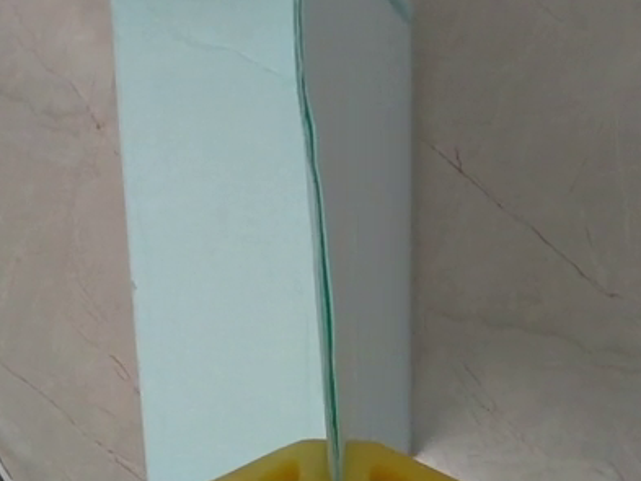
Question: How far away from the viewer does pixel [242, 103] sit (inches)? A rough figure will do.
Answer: 4 inches

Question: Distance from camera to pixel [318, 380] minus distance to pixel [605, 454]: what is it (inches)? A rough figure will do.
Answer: -4 inches

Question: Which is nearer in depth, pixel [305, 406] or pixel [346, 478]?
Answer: Pixel [346, 478]

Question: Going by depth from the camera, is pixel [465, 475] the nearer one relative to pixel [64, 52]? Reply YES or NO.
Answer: YES

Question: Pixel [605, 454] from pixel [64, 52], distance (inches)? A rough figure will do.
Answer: 10 inches

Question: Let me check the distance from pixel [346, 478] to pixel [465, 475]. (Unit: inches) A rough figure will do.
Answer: 6 inches

